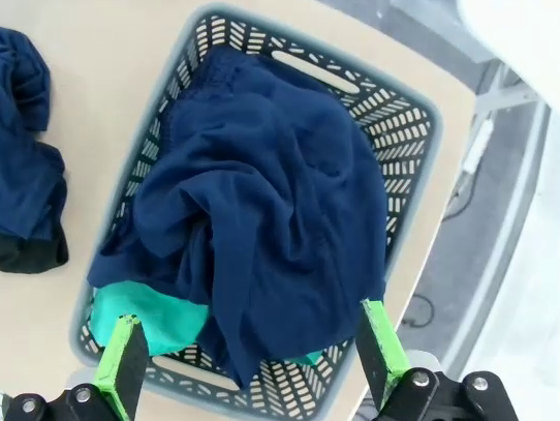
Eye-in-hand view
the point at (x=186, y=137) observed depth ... 235 mm
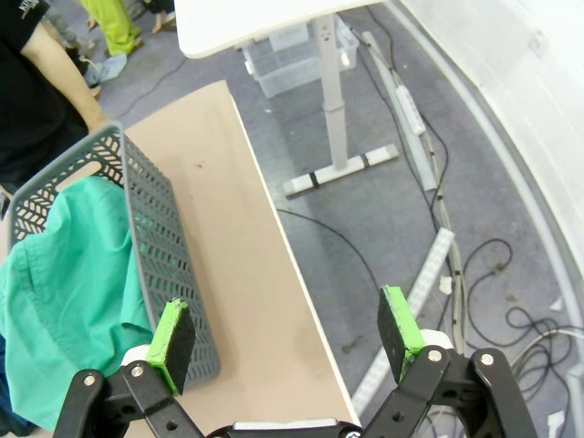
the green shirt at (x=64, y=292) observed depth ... 265 mm
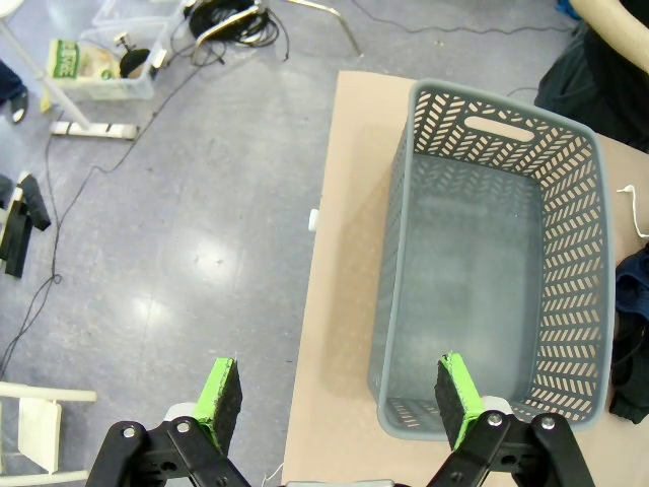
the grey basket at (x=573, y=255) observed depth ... 334 mm
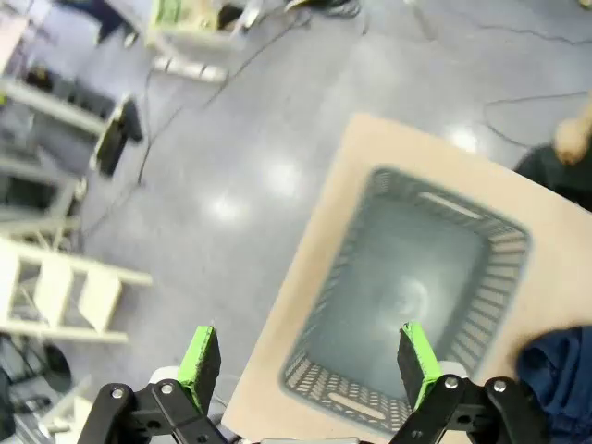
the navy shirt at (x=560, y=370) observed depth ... 351 mm
